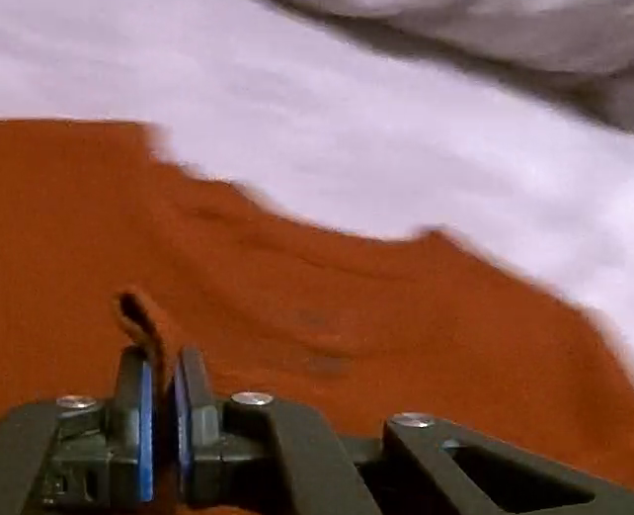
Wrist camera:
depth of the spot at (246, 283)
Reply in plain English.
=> The depth is 30.3cm.
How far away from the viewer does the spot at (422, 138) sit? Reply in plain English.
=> Its depth is about 48.1cm.
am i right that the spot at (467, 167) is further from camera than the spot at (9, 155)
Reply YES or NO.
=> YES
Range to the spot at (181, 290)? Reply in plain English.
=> About 28.1cm from the camera.
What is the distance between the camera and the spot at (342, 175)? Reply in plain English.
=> Maybe 40.6cm.
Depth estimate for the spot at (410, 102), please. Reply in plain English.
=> It's roughly 50.8cm from the lens.
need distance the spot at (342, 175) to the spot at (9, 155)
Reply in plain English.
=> Close to 18.9cm.
